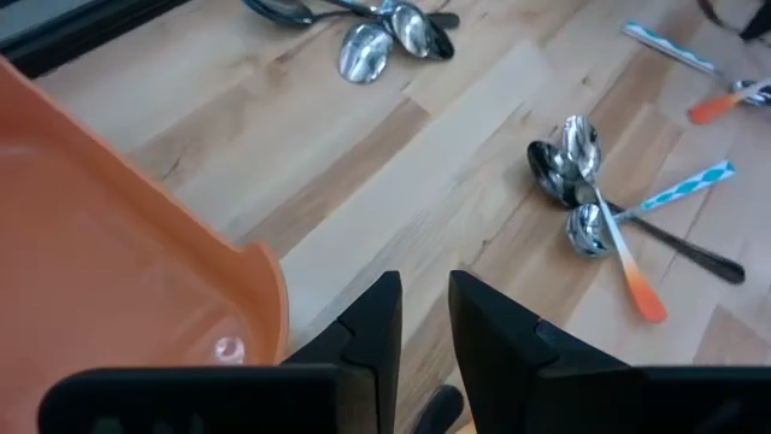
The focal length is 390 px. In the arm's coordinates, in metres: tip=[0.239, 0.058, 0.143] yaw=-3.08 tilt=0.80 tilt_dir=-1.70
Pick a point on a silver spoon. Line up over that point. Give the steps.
Silver spoon: pixel (368, 41)
Where the gripper would land: (362, 352)
Error right in the image ~ -0.003 m
Error up in the image ~ 0.259 m
Image right, in the arm's axes = (cos(yaw), sin(yaw)) = (cos(-3.08), sin(-3.08)) = (-0.998, -0.062)
Image up, in the arm's axes = (-sin(yaw), cos(yaw)) = (0.062, -0.998)
Move = error right * image right + error up * image up = -0.003 * (-0.998, -0.062) + 0.259 * (0.062, -0.998) = (0.019, -0.258) m
New position = tip + move = (0.239, 0.058) + (0.019, -0.258) = (0.258, -0.200) m
Length of the move = sqrt(0.019**2 + (-0.258)**2) = 0.259 m
Lined up to begin with (within 0.02 m)? 0.259 >= 0.02, so no
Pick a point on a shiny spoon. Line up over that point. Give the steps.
Shiny spoon: pixel (580, 133)
Where the gripper would land: (362, 352)
Error right in the image ~ 0.172 m
Error up in the image ~ 0.171 m
Image right, in the arm's axes = (cos(yaw), sin(yaw)) = (cos(-3.08), sin(-3.08)) = (-0.998, -0.062)
Image up, in the arm's axes = (-sin(yaw), cos(yaw)) = (0.062, -0.998)
Move = error right * image right + error up * image up = 0.172 * (-0.998, -0.062) + 0.171 * (0.062, -0.998) = (-0.161, -0.181) m
New position = tip + move = (0.239, 0.058) + (-0.161, -0.181) = (0.078, -0.123) m
Length of the move = sqrt((-0.161)**2 + (-0.181)**2) = 0.242 m
Lined up to begin with (within 0.02 m)? 0.242 >= 0.02, so no
